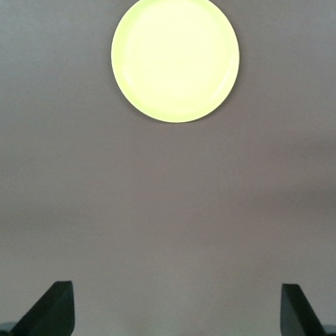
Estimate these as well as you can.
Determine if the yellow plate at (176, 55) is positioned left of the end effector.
Yes
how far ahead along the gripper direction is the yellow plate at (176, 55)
38.1 centimeters
